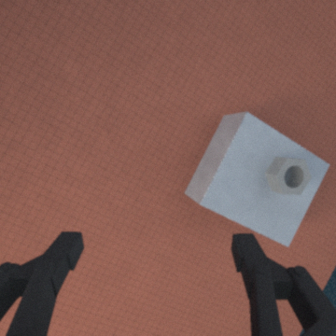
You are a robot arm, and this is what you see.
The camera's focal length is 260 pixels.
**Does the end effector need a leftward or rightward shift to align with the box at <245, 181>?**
Right.

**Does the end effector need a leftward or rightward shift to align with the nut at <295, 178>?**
Right.

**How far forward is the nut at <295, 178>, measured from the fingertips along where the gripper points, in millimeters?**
Around 157 mm.

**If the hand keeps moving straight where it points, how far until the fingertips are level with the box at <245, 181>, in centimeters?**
Around 15.0 cm.

